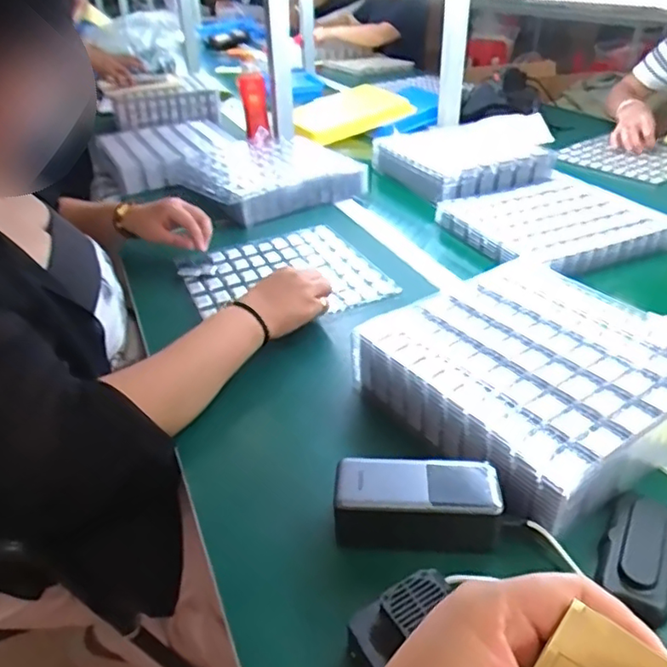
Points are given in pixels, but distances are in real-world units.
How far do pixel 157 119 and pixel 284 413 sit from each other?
1.108 metres

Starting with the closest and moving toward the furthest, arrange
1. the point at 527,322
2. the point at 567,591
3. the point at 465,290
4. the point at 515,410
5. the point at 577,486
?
the point at 567,591, the point at 577,486, the point at 515,410, the point at 527,322, the point at 465,290

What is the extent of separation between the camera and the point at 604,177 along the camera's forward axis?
1154mm

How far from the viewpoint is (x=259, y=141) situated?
123.1 cm

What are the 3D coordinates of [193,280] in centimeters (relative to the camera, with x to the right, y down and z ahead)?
(-20.1, -7.6, 85.3)

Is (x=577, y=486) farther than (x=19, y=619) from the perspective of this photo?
No

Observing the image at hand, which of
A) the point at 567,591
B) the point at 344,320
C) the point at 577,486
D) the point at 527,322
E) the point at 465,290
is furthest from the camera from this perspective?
the point at 344,320

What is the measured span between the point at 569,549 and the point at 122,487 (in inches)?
18.27

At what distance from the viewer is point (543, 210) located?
3.169ft

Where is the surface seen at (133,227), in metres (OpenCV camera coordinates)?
(-0.305, -0.161, 0.903)

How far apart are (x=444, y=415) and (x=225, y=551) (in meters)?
0.286

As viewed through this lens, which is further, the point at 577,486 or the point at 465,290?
the point at 465,290

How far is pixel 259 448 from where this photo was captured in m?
0.634

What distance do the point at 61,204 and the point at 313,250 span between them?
1.295 feet

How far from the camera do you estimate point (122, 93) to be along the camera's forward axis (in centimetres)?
139.4

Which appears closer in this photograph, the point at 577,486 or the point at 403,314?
the point at 577,486

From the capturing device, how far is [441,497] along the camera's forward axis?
455mm

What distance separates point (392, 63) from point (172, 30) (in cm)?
79.1

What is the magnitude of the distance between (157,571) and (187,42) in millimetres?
1706

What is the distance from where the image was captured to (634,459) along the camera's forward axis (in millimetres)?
488

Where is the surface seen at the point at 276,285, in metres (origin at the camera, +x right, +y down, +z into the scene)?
(-0.065, -0.055, 0.685)

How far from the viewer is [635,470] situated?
501mm

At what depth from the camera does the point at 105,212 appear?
1005 millimetres
